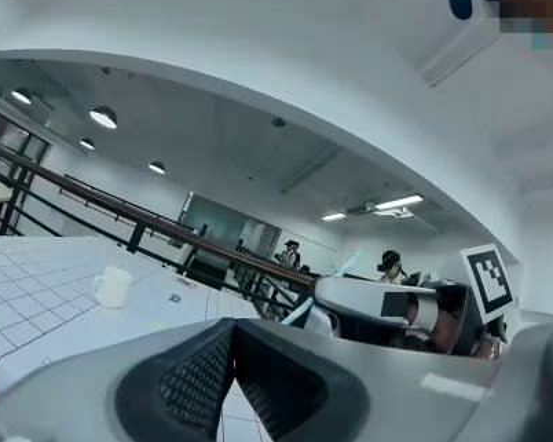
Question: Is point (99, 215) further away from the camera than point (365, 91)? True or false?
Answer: true

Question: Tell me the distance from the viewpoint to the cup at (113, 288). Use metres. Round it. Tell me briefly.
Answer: Close to 0.4 m.

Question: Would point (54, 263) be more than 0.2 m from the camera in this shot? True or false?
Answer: true

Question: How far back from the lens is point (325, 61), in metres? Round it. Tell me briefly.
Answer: 1.7 m from the camera.

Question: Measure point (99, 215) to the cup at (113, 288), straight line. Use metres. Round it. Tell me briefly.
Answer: Best guess: 7.6 m.

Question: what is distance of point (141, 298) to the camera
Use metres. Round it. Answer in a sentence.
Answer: It's roughly 0.6 m from the lens.

